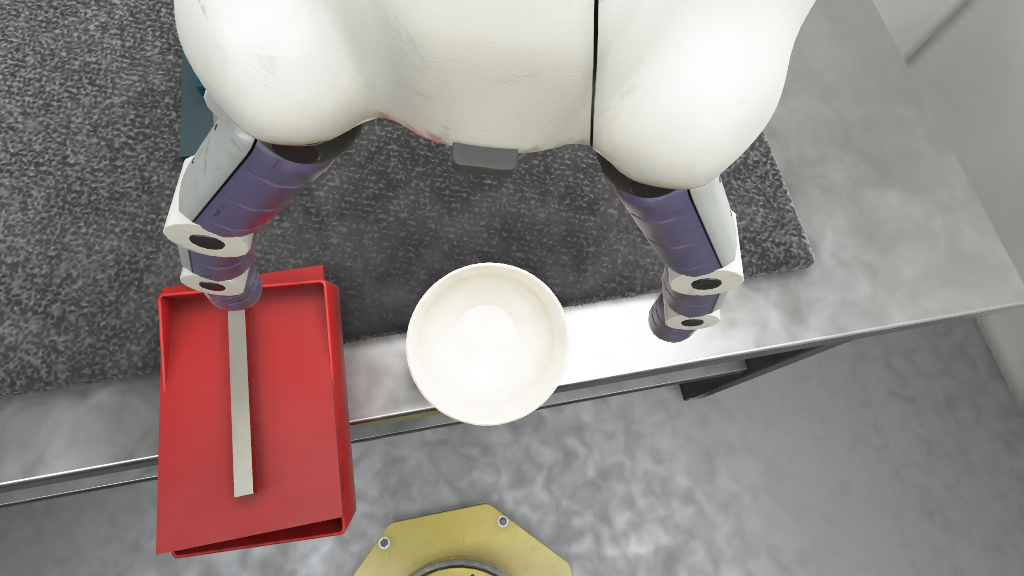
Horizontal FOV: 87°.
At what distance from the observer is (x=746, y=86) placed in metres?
0.115

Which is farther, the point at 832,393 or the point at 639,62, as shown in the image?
the point at 832,393

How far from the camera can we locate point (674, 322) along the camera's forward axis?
0.873 ft

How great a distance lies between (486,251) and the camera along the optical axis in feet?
1.865

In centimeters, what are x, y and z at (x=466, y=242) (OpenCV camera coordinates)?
(-4.8, -4.8, 57.1)

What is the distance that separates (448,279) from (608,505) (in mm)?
1057

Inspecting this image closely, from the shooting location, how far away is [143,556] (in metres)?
1.236

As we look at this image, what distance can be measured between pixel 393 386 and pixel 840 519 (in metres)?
1.347

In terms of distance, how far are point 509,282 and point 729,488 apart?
113.7cm

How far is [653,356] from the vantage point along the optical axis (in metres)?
0.564

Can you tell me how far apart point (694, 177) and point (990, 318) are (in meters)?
1.930

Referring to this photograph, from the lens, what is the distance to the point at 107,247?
543 mm

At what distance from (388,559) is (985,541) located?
58.47 inches

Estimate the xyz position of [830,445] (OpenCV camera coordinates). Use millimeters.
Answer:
(840, 416, 1424)

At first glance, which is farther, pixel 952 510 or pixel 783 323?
pixel 952 510

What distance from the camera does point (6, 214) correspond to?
54.8cm

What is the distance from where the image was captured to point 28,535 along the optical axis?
4.053 ft

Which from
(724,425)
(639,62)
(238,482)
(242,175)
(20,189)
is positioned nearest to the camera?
(639,62)

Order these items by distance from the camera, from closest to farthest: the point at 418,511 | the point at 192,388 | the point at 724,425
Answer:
the point at 192,388, the point at 418,511, the point at 724,425

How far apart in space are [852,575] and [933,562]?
0.217 m

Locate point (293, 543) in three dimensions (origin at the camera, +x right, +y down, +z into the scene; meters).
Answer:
(-0.512, 0.598, 1.264)

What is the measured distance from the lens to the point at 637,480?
1362mm
